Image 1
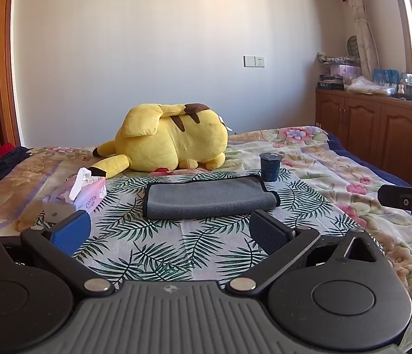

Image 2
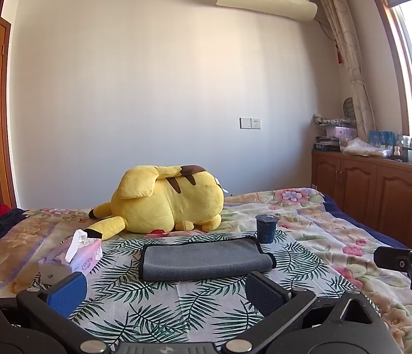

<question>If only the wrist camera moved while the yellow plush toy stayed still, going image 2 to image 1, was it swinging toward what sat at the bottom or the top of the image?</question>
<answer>the bottom</answer>
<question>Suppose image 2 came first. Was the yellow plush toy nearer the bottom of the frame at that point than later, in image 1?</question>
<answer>yes</answer>
